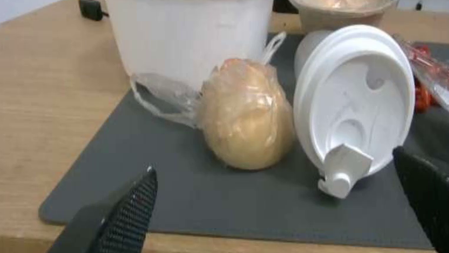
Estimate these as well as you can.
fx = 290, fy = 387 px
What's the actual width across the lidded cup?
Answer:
Around 8.6 cm, I'd say.
